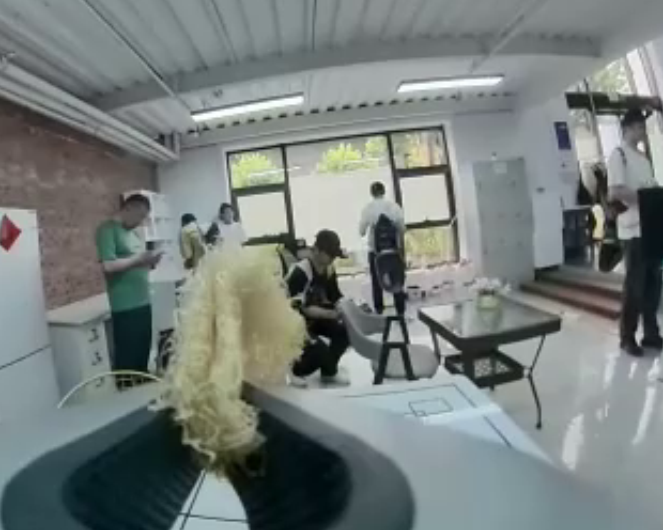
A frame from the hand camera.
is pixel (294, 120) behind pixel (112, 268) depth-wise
yes

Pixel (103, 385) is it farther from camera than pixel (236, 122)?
no

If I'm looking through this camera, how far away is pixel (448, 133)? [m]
4.81

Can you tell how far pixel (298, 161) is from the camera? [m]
4.80

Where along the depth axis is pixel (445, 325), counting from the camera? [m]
1.83

